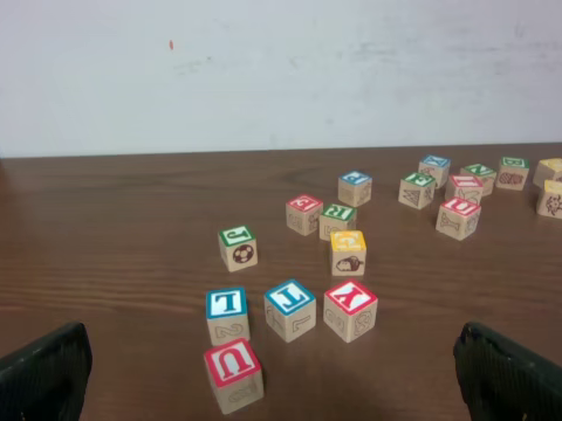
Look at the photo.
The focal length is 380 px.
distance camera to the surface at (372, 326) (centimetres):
30.4
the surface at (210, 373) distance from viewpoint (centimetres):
24.6
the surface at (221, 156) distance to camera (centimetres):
61.1
